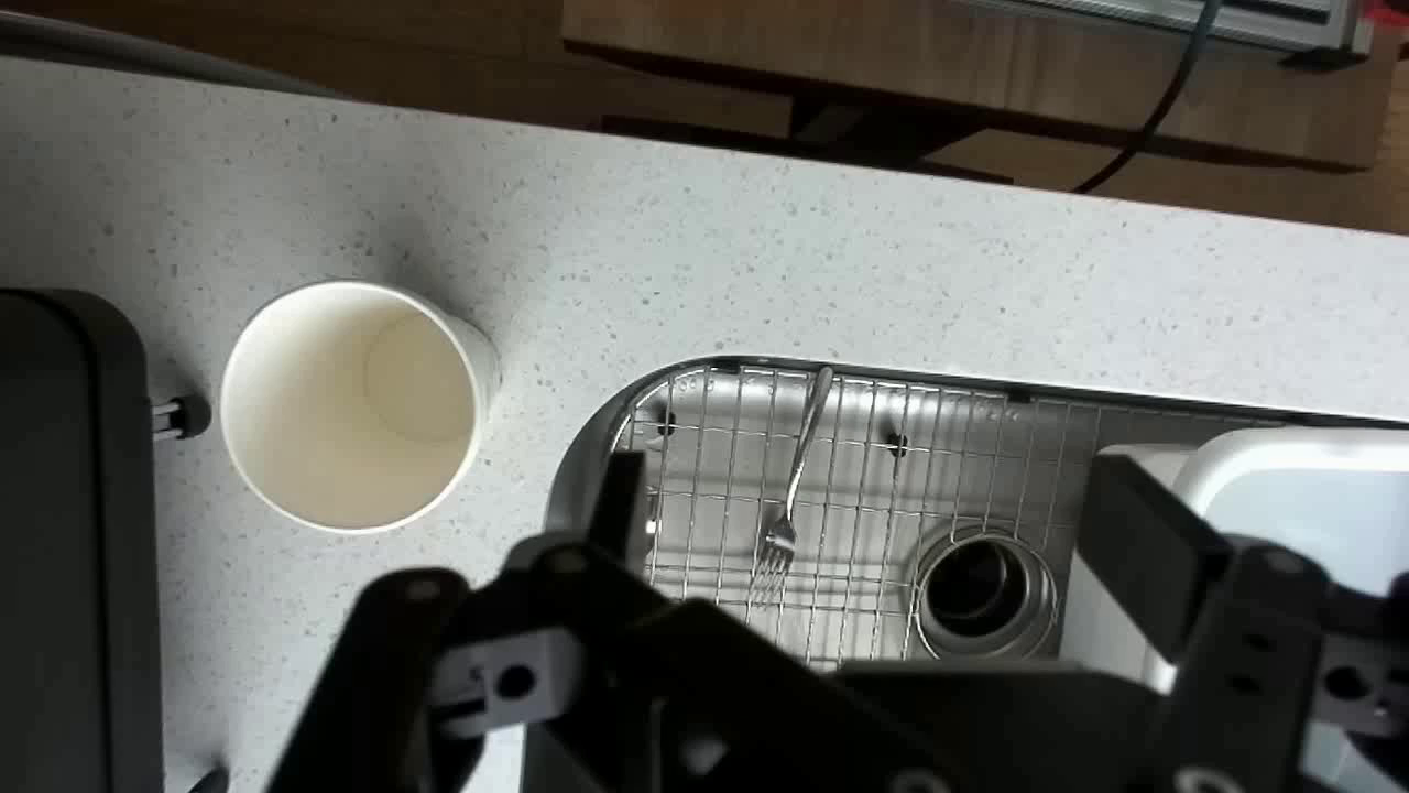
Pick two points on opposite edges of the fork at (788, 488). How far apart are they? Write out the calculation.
Actual size ~ 18.4 cm
Endpoints: (765, 598), (812, 383)
Size in the image = sqrt((812 - 765)**2 + (598 - 383)**2) = 220 px
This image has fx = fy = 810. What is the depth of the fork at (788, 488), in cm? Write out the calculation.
Distance from the camera = focal length * actual size / size in the image = 810 * 18.4 / 220 = 67.7 cm
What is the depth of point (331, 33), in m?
1.21
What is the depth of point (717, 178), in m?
0.40
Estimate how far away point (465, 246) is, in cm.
39.2
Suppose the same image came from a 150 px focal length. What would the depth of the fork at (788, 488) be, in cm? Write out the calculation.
Distance from the camera = focal length * actual size / size in the image = 150 * 18.4 / 220 = 12.5 cm
